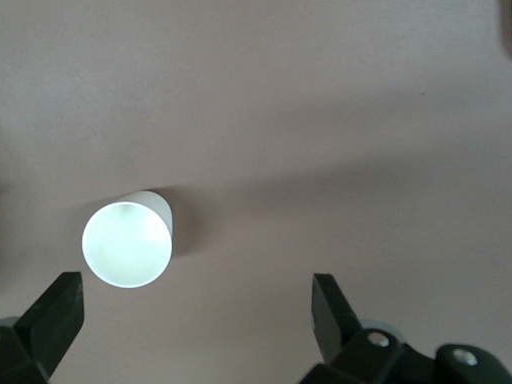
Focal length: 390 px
The forward distance from the fingertips along the gripper's pointing direction to the white cup at x=129, y=234 is 10 inches.
From the hand's current position, the white cup at x=129, y=234 is to the left.
